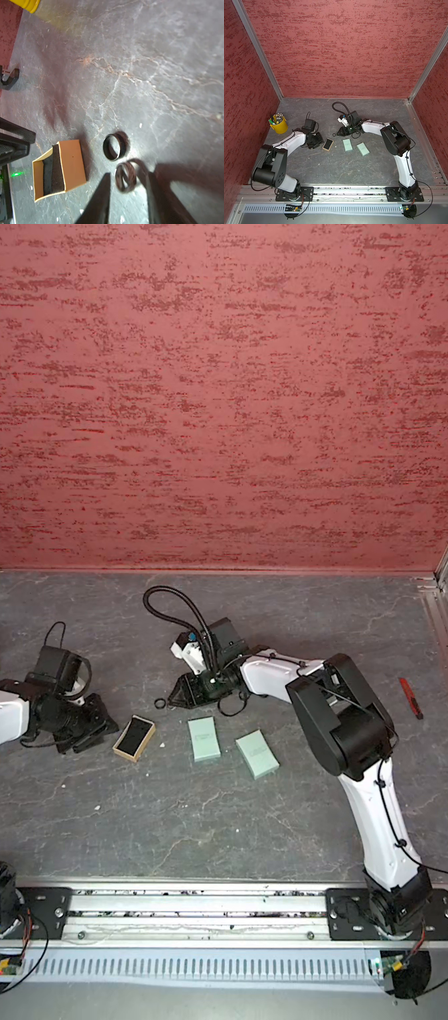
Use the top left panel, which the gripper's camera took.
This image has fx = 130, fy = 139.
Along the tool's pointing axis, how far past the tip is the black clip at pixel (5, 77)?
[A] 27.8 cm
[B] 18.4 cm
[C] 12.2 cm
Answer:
A
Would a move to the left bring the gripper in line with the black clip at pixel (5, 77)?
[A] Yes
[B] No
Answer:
A
